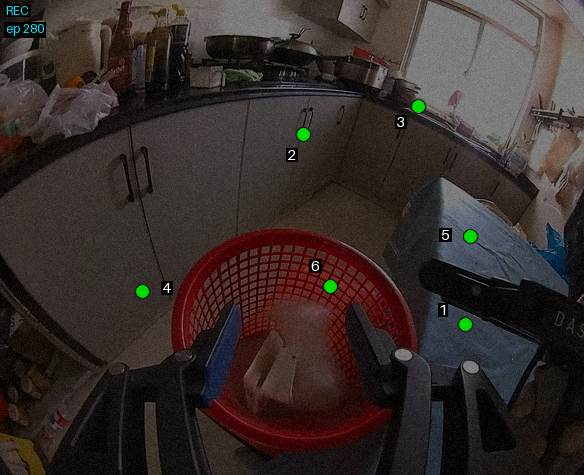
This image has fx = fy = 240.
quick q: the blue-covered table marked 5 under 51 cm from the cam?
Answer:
Yep.
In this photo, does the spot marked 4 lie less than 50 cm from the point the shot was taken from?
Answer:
Nope.
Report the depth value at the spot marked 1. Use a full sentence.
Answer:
The camera sees the spot marked 1 at a depth of 20.4 cm.
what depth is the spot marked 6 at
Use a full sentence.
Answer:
The range from the camera to the spot marked 6 is 26.8 cm.
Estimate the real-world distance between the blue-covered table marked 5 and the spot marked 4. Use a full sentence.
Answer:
The direct distance between the blue-covered table marked 5 and the spot marked 4 works out to 89.6 cm.
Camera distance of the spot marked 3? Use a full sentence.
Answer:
The range from the camera to the spot marked 3 is 163.0 cm.
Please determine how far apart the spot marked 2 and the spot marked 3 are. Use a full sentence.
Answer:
In the real scene, the spot marked 2 and the spot marked 3 are separated by 134.6 cm, point to point.
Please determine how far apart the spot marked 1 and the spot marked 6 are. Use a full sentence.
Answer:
Between the spot marked 1 and the spot marked 6, the distance is 16.8 cm.
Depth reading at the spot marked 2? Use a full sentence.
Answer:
From the viewpoint of this photo, the spot marked 2 is 105.8 cm away.
